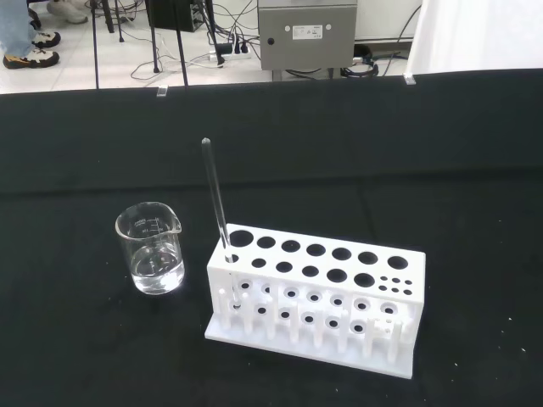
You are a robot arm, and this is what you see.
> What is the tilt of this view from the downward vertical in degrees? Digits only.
50
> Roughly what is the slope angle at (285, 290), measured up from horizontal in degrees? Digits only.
84
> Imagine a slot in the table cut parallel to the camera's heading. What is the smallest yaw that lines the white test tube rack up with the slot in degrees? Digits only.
74
